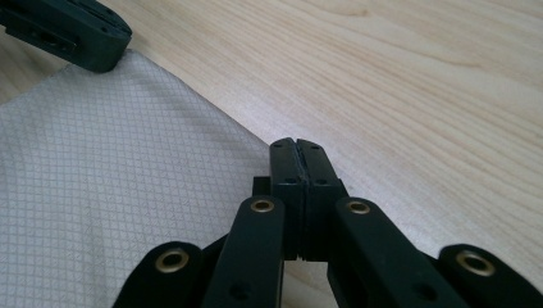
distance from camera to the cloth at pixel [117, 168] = 117 millimetres
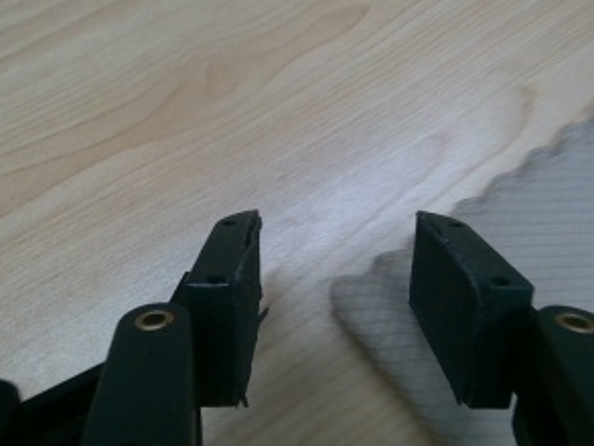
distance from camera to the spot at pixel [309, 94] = 141 millimetres
